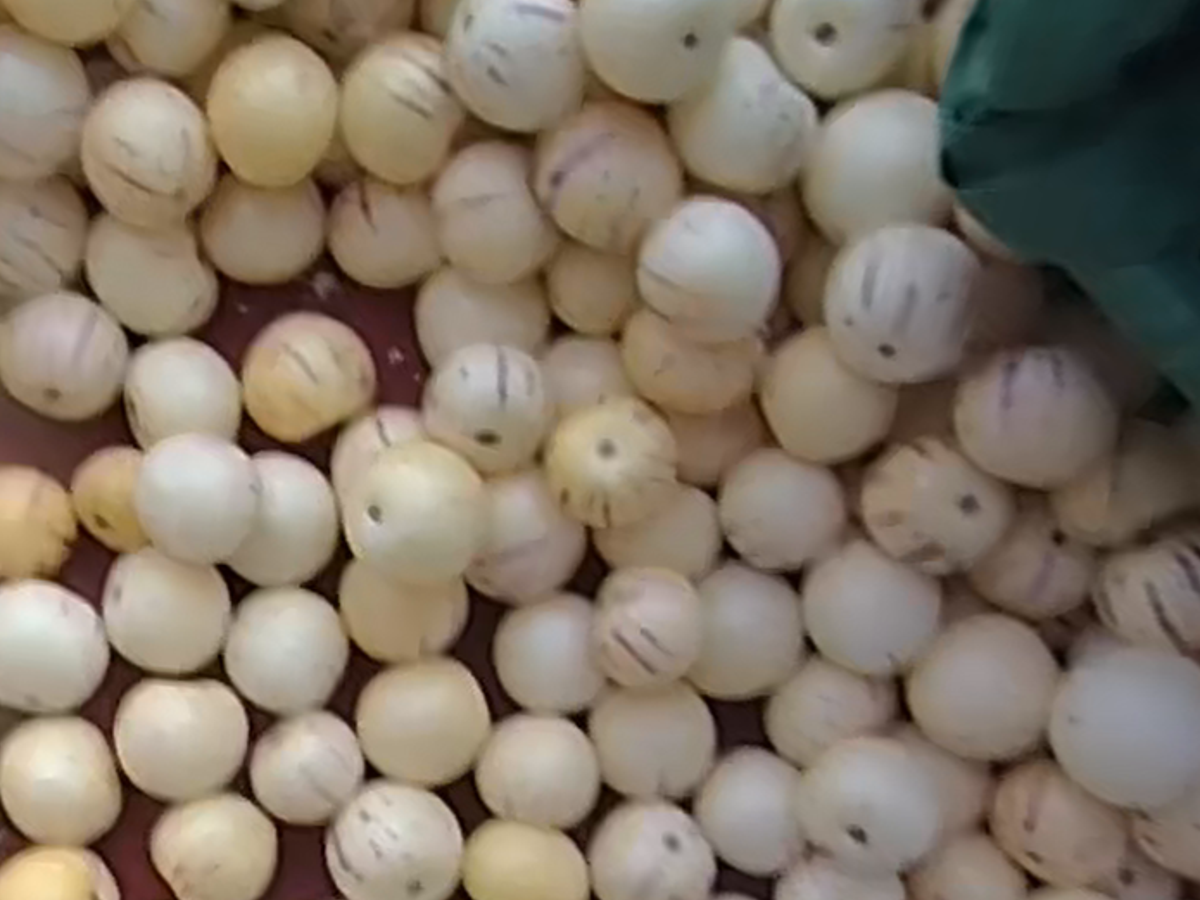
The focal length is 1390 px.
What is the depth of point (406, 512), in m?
0.48
